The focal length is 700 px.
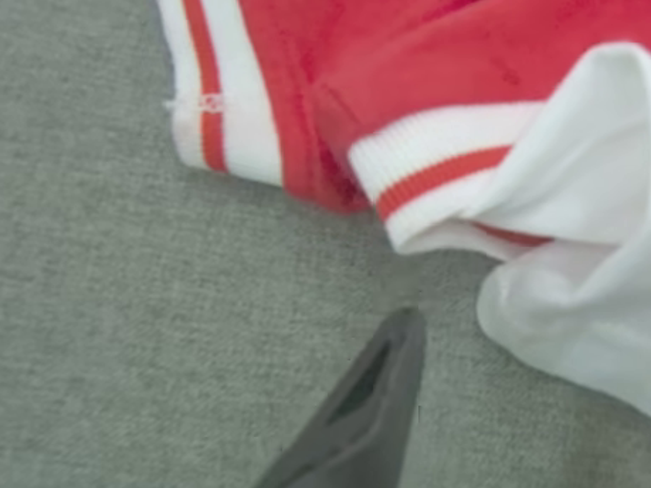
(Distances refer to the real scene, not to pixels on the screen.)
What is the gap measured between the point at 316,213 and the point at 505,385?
4.9 cm

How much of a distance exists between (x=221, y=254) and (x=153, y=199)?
0.64 inches

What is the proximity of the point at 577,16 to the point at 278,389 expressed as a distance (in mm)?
87

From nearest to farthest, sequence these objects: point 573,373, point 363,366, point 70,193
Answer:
1. point 363,366
2. point 573,373
3. point 70,193

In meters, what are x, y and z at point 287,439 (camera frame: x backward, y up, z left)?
(-0.126, -0.034, 0.006)

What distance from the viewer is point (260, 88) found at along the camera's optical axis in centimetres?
14.2

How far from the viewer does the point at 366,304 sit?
0.134 meters

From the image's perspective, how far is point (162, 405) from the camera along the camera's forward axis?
0.129 meters

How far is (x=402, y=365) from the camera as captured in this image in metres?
0.098

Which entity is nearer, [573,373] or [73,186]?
[573,373]

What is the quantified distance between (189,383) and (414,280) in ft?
0.144

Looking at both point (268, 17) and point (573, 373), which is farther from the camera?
point (268, 17)

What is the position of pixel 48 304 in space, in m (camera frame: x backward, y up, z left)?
(-0.135, -0.011, 0.045)

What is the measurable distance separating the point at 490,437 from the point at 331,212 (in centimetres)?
5.3

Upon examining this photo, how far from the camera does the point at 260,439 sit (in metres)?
0.126

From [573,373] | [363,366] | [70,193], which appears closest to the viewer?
[363,366]

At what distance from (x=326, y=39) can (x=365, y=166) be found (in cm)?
3.4

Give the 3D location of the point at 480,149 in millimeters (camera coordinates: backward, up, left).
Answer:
(-114, 16, -25)

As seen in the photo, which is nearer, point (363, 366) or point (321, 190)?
point (363, 366)

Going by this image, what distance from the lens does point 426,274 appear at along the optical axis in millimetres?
136

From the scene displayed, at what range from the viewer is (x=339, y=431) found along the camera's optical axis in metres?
0.088

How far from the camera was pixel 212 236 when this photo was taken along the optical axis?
140 millimetres

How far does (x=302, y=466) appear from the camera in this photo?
84 millimetres
